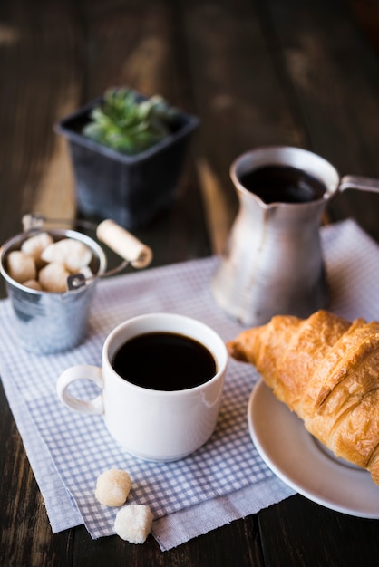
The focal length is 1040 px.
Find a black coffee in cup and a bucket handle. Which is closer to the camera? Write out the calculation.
Black coffee in cup: pixel (164, 361), depth ≈ 55.3 cm
Bucket handle: pixel (105, 236), depth ≈ 63.8 cm
Comparison: 55.3 < 63.8
Closer: black coffee in cup
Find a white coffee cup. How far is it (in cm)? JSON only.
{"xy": [148, 406], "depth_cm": 52.6}
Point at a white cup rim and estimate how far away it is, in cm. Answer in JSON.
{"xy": [165, 328], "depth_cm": 57.2}
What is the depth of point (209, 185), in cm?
78.7
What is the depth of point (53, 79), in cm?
89.6
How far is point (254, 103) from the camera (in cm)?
89.3
